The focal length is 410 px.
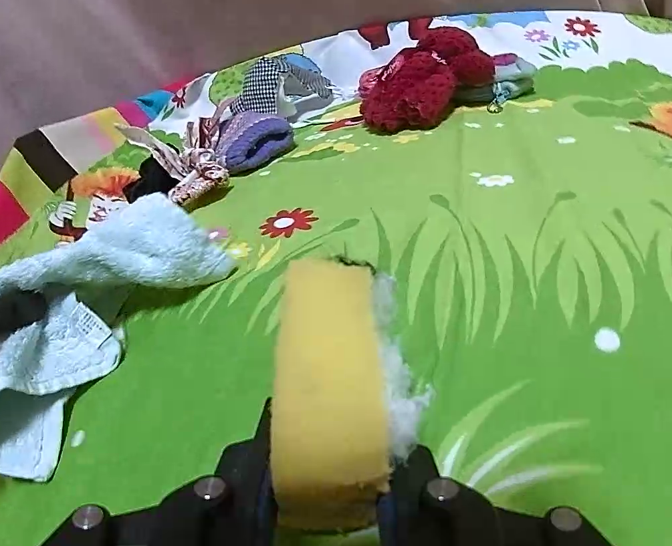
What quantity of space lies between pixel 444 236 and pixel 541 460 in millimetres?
119

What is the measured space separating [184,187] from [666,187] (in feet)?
1.131

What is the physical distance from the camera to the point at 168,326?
208 mm

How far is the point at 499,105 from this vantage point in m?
0.314

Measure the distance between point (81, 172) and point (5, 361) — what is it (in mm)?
353

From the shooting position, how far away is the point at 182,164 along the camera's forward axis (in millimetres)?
378

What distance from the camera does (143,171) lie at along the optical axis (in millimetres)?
367

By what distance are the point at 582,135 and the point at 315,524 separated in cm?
28.1

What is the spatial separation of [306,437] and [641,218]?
7.29 inches

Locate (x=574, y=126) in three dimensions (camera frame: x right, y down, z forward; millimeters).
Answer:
(174, -110, 251)

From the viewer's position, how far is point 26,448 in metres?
0.151

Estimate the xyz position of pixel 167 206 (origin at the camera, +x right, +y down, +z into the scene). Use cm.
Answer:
(-9.3, -3.8, 21.3)

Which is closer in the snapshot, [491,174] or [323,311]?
[323,311]

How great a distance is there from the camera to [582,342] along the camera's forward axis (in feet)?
0.406

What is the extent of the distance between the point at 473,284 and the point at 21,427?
0.234 meters

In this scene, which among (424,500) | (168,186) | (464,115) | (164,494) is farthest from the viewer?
(168,186)

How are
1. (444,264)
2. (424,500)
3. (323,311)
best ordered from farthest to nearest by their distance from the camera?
(444,264) → (323,311) → (424,500)

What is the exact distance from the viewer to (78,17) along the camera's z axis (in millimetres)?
454

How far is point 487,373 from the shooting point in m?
0.129

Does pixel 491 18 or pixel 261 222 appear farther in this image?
pixel 491 18

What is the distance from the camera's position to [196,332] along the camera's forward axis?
19.6 cm

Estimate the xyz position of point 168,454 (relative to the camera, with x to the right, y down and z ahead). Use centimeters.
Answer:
(-6.6, 7.1, 14.1)
